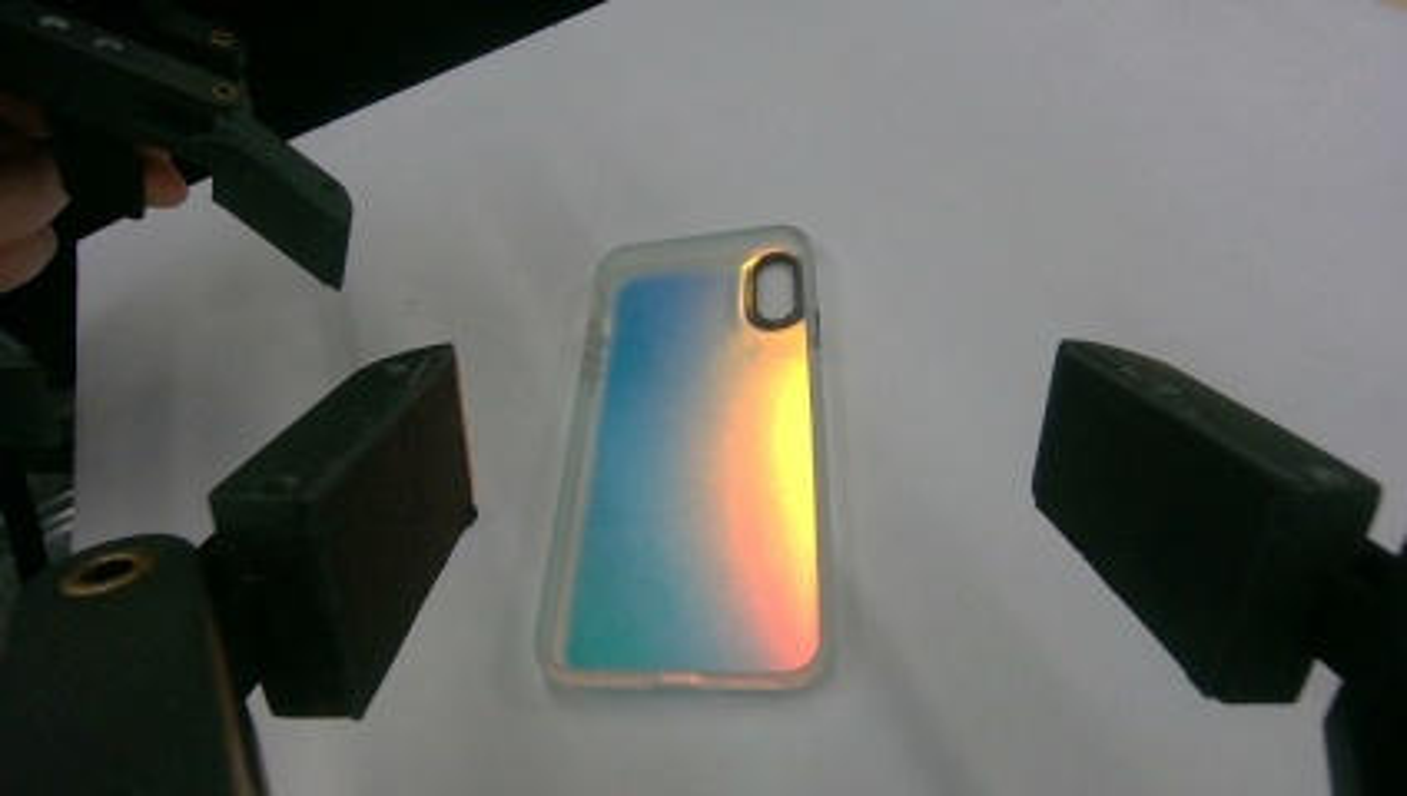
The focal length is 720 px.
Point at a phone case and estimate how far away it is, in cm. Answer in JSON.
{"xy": [685, 601], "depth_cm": 18.7}
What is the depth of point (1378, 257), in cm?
20.7
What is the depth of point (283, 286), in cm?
29.3
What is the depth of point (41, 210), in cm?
19.0
